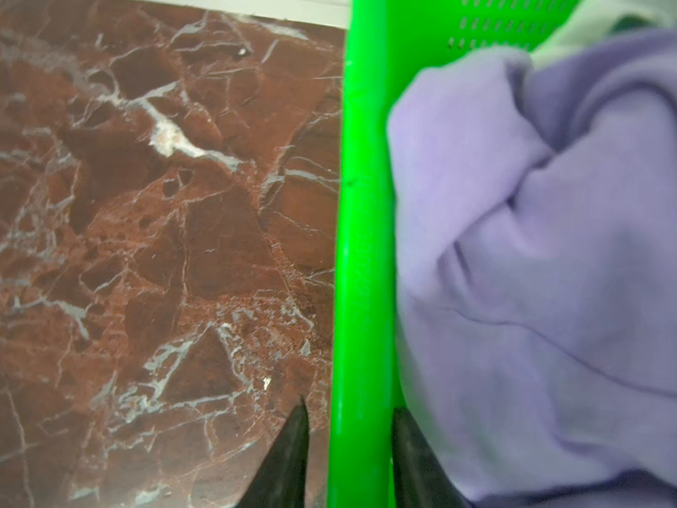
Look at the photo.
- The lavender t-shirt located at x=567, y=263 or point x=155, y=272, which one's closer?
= lavender t-shirt located at x=567, y=263
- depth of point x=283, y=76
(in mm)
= 208
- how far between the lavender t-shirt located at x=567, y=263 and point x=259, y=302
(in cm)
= 15.5
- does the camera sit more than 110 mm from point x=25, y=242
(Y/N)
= Y.
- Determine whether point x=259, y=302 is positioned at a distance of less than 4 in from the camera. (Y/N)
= N.
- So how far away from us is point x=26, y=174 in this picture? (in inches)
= 7.7
